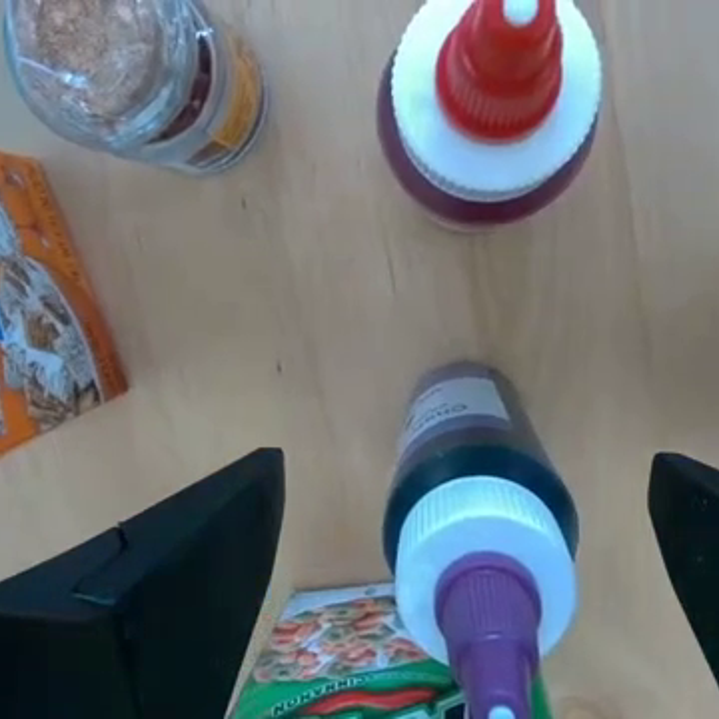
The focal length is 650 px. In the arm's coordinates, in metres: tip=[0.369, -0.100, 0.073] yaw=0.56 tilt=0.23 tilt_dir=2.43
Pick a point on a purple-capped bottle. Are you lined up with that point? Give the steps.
Purple-capped bottle: pixel (480, 528)
Spot straight below the gripper: (465, 478)
Gap right in the picture ≈ 0.002 m
Gap up in the picture ≈ -0.002 m
Picture right, in the arm's axes = (cos(yaw), sin(yaw)) = (cos(0.56), sin(0.56)) = (0.847, 0.531)
Picture up, in the arm's axes = (-sin(yaw), cos(yaw)) = (-0.531, 0.847)
Move = gap right · picture right + gap up · picture up = 0.002 · (0.847, 0.531) + (-0.002) · (-0.531, 0.847) = (0.003, -0.001) m
Goal = tip + move = (0.369, -0.100) + (0.003, -0.001) = (0.372, -0.101) m
Length of the move = √(0.003² + (-0.001)²) = 0.003 m
Lined up (within 0.02 m)? 0.003 < 0.02, so yes
